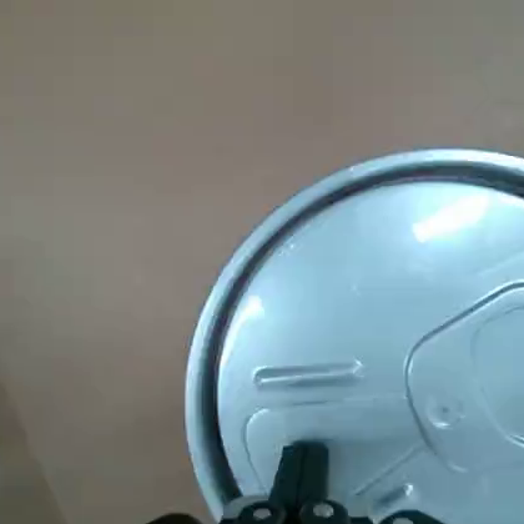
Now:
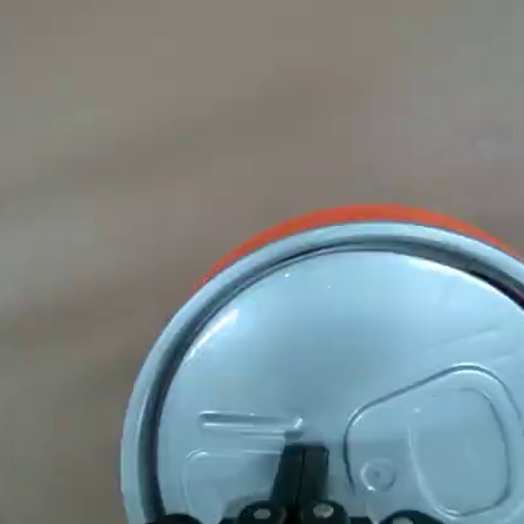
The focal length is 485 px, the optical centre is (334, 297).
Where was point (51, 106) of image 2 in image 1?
[84, 138]
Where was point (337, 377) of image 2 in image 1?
[387, 315]
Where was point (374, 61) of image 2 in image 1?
[382, 48]
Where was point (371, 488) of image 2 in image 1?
[440, 424]
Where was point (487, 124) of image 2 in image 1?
[502, 90]
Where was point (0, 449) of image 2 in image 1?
[67, 473]
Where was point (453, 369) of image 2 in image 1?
[504, 290]
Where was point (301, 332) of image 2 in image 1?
[346, 274]
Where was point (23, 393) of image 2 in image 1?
[83, 415]
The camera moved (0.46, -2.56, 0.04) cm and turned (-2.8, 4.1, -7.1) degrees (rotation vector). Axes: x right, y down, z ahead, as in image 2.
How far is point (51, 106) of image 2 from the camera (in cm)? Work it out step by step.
Match in image 1: (84, 138)
Lens distortion: small
Without the rotation = (84, 138) rotated by (2.8, -4.1, 7.1) degrees = (58, 70)
Parallax in y = 70 - 106 = -36 px
Pixels from centre = 70 - 297 = -227 px
Depth = (focal length · move down - pixels from centre · move ahead) / parallax = (485 · (-2.56) - (-227) · 0.04) / (-36) = (-1241.6 - (-9.08)) / (-36) = -1232.52 / (-36) = 34.2 cm
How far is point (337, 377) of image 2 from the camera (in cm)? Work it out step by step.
Match in image 1: (387, 315)
Lens distortion: small
Without the rotation = (387, 315) rotated by (2.8, -4.1, 7.1) degrees = (351, 296)
Parallax in y = 296 - 377 = -81 px
Pixels from centre = 296 - 297 = -1 px
Depth = (focal length · move down - pixels from centre · move ahead) / parallax = (485 · (-2.56) - (-1) · 0.04) / (-81) = (-1241.6 - (-0.04)) / (-81) = -1241.56 / (-81) = 15.3 cm
